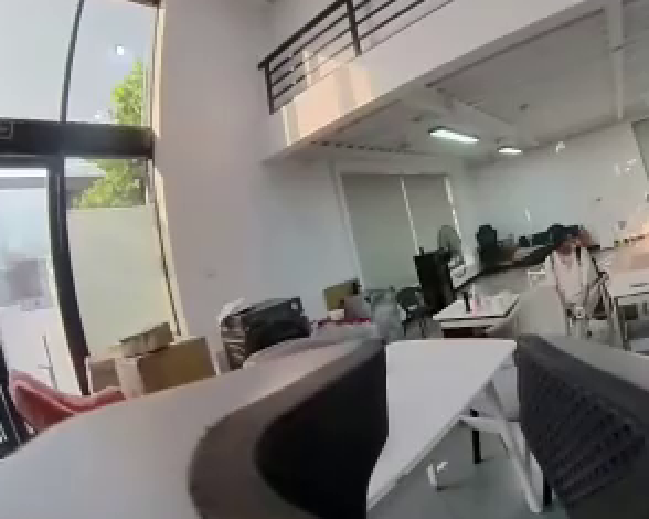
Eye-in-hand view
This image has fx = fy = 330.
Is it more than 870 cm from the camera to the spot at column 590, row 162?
No

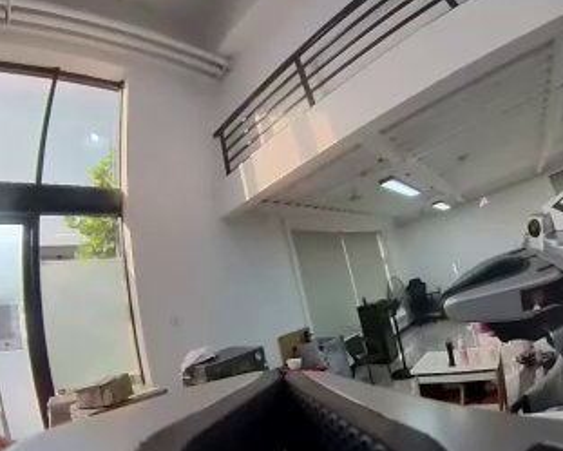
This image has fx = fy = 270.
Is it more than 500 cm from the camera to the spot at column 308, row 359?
No

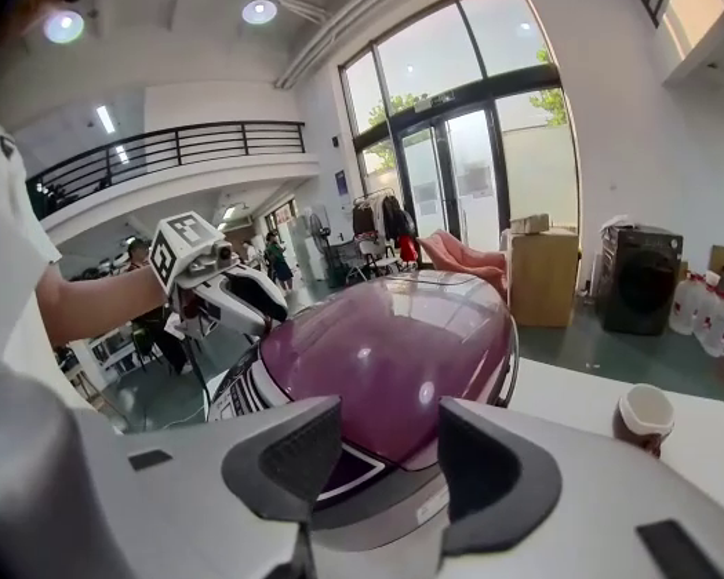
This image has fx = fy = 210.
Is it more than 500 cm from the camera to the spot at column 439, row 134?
No

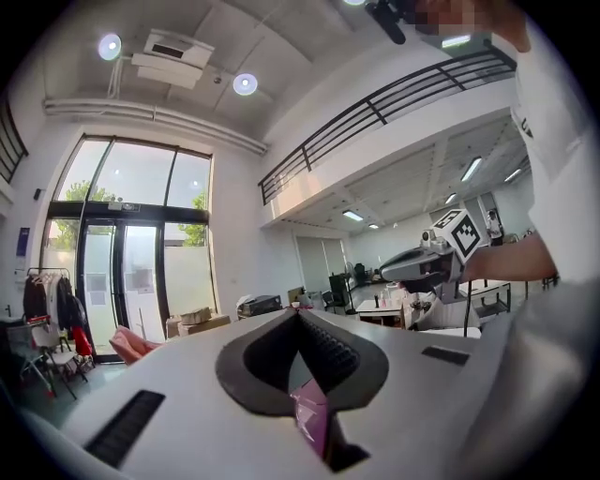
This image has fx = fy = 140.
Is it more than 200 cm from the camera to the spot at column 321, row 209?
Yes

